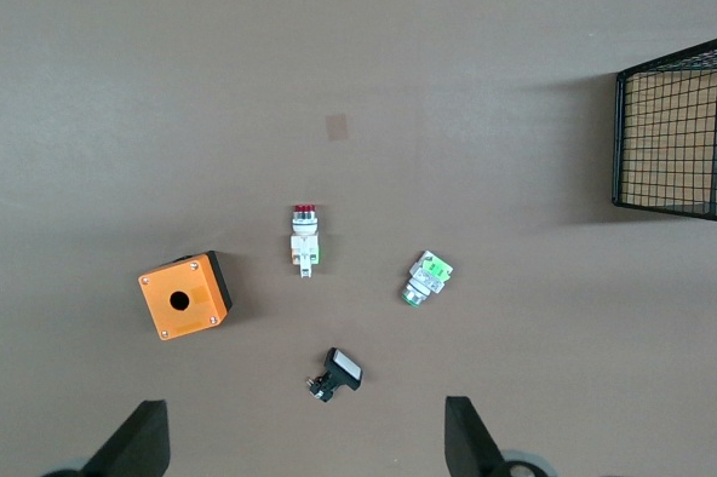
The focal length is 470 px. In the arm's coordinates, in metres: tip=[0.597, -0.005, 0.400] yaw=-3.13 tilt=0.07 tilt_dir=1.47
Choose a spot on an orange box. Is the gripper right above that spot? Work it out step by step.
Orange box: pixel (185, 292)
Spot straight below the gripper: (333, 230)
Offset right in the image: about -0.162 m
Offset up in the image: about -0.054 m
Image right, in the arm's axes = (cos(yaw), sin(yaw)) = (cos(-3.13), sin(-3.13)) = (-1.000, -0.012)
Image up, in the arm's axes = (-sin(yaw), cos(yaw)) = (0.012, -1.000)
Move = offset right * image right + offset up * image up = -0.162 * (-1.000, -0.012) + (-0.054) * (0.012, -1.000) = (0.161, 0.056) m
New position = tip + move = (0.597, -0.005) + (0.161, 0.056) = (0.758, 0.051) m
Length of the move = sqrt(0.161^2 + 0.056^2) = 0.170 m
Lined up (within 0.02 m)? 0.170 >= 0.02, so no
